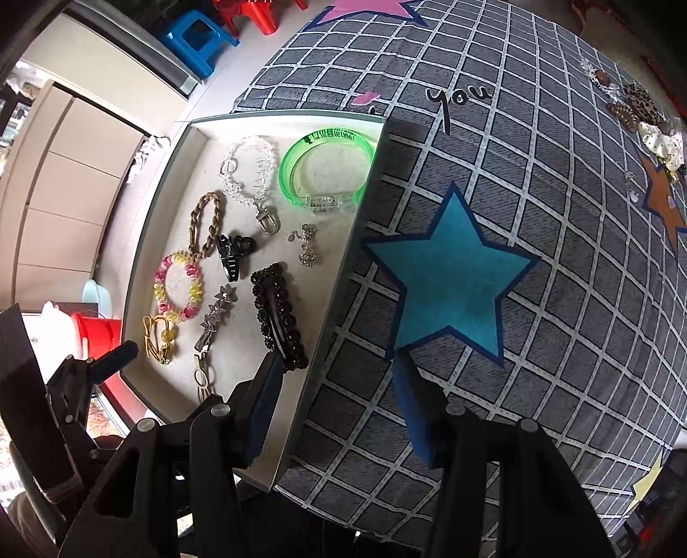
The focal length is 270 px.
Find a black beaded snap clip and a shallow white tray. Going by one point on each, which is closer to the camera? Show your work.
Black beaded snap clip: pixel (278, 322), depth: about 18.6 cm
Shallow white tray: pixel (165, 388), depth: about 22.4 cm
Compare the depths: 18.6 < 22.4
Answer: black beaded snap clip
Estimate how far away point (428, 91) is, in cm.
17.6
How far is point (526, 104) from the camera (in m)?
0.152
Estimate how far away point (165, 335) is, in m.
0.214
